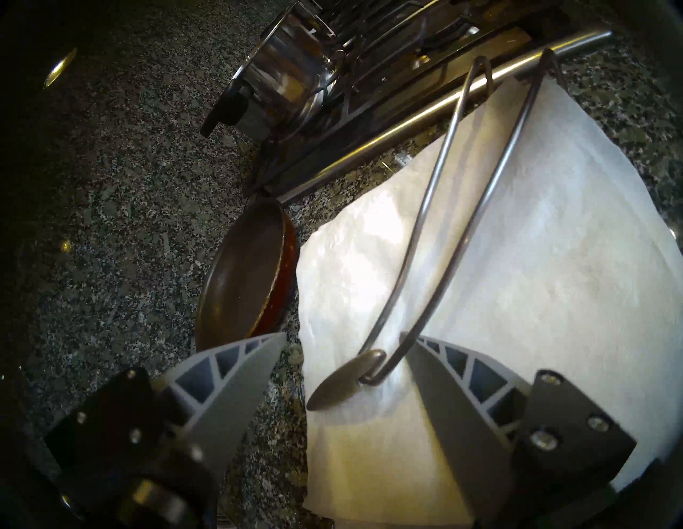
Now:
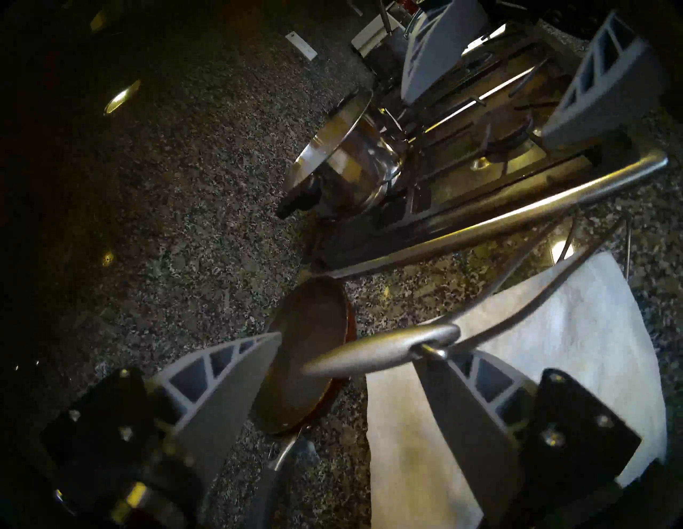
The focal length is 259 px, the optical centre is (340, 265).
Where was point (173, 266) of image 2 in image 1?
[103, 212]
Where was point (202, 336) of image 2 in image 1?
[144, 284]
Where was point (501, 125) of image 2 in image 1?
[437, 19]
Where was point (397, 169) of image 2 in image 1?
[332, 76]
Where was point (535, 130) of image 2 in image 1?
[472, 19]
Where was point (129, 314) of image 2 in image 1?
[65, 268]
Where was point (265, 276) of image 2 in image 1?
[207, 217]
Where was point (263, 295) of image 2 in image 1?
[207, 237]
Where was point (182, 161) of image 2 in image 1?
[108, 105]
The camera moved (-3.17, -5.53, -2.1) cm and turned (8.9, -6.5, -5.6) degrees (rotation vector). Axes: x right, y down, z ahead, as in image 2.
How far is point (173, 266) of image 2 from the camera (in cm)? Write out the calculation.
In image 1: (103, 212)
Lens distortion: too large to triangulate
Estimated depth ≈ 39.0 cm
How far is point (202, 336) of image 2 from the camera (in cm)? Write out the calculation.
In image 1: (144, 284)
Lens distortion: too large to triangulate
Estimated depth ≈ 39.6 cm
